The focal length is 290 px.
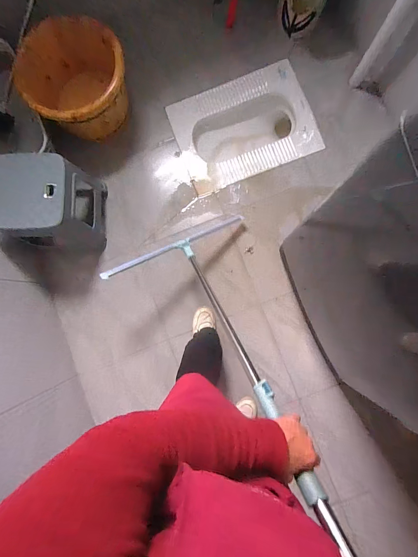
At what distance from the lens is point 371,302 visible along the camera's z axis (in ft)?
3.960

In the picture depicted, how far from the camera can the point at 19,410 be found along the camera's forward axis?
0.865m

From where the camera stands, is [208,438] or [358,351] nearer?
[208,438]

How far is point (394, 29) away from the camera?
104.9 centimetres

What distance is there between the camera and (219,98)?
1354 mm

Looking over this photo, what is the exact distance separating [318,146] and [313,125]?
0.095 metres

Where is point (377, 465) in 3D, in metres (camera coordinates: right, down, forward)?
(0.667, 0.740, 1.145)

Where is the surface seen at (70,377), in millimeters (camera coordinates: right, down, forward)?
(-538, 386, 1123)

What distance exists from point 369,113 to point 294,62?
0.410m

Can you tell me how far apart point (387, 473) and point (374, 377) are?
0.368 meters

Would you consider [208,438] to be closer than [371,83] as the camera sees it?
Yes

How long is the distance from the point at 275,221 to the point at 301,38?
0.823 m

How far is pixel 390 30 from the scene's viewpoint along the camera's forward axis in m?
1.057

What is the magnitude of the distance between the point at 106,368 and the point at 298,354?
2.569 feet

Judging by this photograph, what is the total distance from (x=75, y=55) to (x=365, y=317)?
1688 millimetres

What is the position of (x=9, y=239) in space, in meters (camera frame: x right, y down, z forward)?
(-0.719, -0.140, 1.043)

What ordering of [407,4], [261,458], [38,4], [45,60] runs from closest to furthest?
[261,458], [407,4], [38,4], [45,60]

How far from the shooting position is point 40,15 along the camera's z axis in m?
1.131

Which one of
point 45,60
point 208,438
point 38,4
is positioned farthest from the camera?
point 45,60

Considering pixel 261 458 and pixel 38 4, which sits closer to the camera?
pixel 261 458

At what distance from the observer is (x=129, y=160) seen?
1.335 m

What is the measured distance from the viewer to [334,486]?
1.099m

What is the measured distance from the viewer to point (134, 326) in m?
1.210
